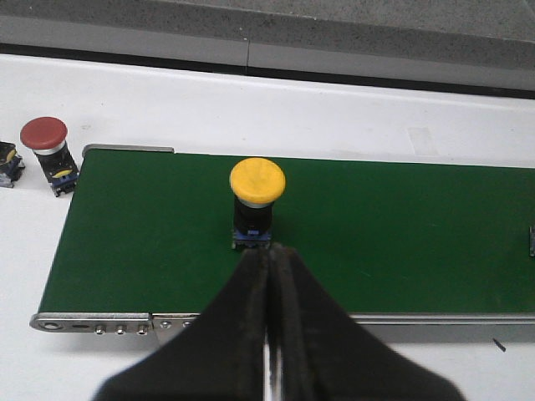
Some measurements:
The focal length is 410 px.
**Question:** If the yellow button near (257, 179) slides left in the image, does the sideways gap between it and the red button near (43, 133) get smaller? Format: JSON
**Answer:** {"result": "yes"}

**Question:** Suppose someone mistakenly exchanged the positions of the red button near (43, 133) and the yellow button near (257, 179). Would the red button near (43, 133) end up on the right or left of the yellow button near (257, 179) from this camera's view? Format: JSON
**Answer:** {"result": "right"}

